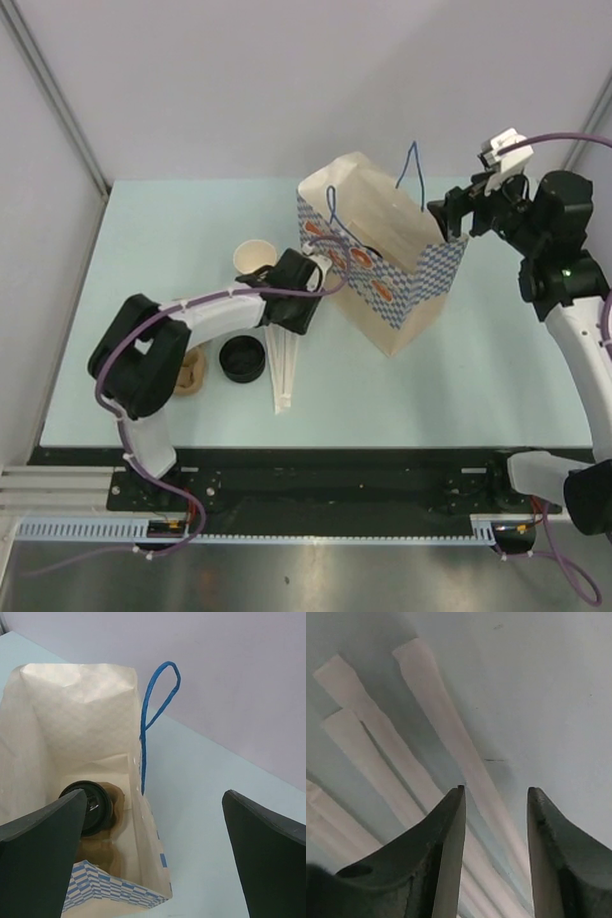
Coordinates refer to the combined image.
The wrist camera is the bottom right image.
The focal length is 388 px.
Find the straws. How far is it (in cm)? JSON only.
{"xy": [438, 711], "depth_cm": 15.4}
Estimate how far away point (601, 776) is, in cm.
16.3
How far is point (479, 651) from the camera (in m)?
0.15
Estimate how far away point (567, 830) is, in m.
0.10
